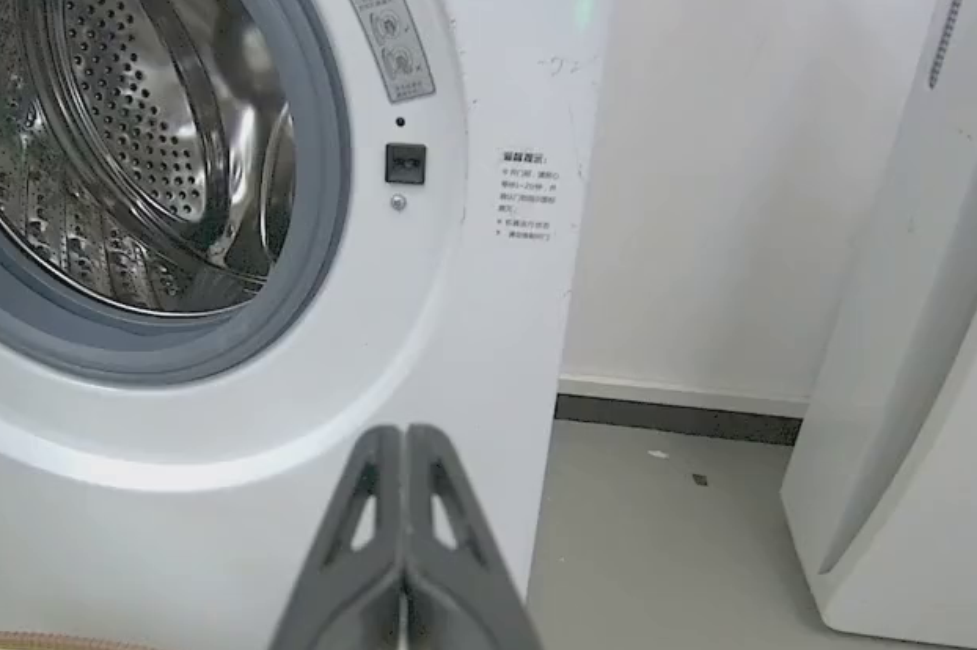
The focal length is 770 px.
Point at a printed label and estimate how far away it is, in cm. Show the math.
Position in the image: (528, 178)
Edge pixels: (522, 239), (531, 150)
Size in pixels = sqrt((531 - 522)^2 + (239 - 150)^2) = 89 px
Real size ≈ 4.6 cm
Distance from the camera = focal length * real size / size in pixels = 770 * 4.6 / 89 = 39.8 cm
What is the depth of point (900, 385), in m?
0.64
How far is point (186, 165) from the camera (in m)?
0.84
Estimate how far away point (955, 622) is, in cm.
70.4
